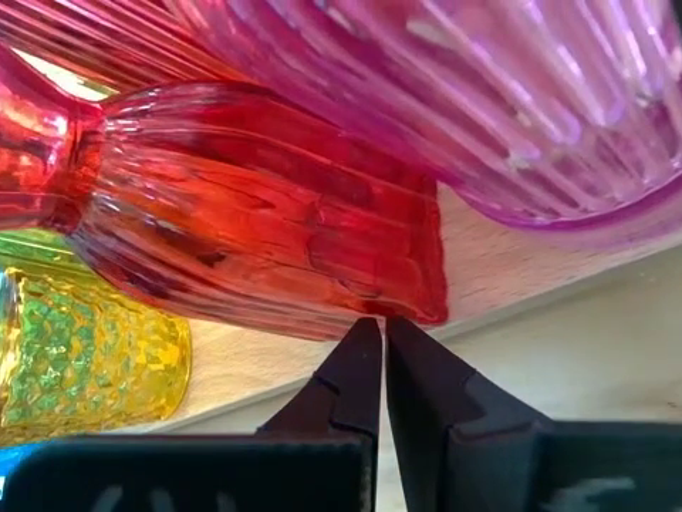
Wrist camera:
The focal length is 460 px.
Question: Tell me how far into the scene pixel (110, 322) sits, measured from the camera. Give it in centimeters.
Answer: 19.7

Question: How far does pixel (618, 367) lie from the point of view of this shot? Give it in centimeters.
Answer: 13.3

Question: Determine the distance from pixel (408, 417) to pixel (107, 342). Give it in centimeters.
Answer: 15.8

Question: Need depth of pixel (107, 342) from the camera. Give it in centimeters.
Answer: 19.2

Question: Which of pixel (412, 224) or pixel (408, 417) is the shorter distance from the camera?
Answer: pixel (408, 417)

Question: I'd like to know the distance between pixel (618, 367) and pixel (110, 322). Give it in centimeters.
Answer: 19.0

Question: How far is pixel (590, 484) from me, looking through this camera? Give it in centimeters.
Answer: 3.6

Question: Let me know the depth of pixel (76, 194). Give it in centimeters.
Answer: 9.7

